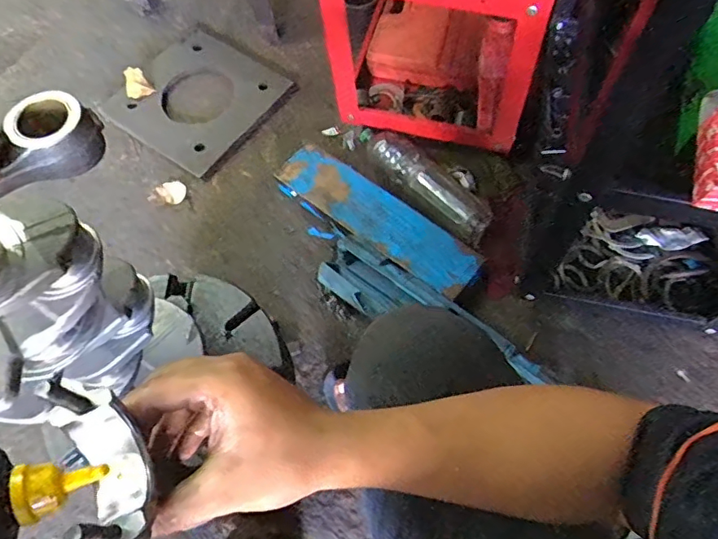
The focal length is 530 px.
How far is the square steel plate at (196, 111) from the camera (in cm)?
114.8
